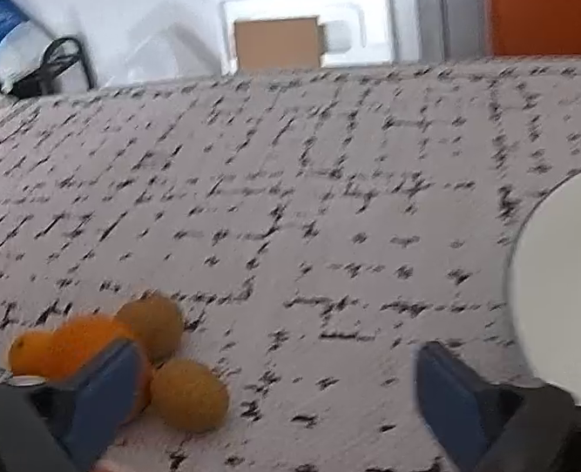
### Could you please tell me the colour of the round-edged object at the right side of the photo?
The round-edged object at the right is white.

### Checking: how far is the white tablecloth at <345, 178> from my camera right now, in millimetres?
342

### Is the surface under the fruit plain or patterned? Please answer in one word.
Patterned

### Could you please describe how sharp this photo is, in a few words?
Rather soft and blurry.

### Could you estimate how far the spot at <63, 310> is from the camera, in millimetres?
281

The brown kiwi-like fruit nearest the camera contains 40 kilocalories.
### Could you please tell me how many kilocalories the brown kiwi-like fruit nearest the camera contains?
It contains 40 kilocalories.

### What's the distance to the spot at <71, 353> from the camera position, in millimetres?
212

